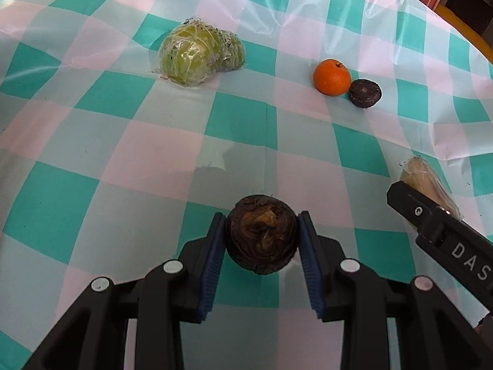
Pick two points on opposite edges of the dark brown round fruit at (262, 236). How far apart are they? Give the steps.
Physical size ~ 3.9 cm
Edges: (262, 194), (262, 275)
Apparent size = 275 - 194 = 81 px
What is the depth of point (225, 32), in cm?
23.5
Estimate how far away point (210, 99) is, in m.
0.21
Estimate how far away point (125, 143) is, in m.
0.15
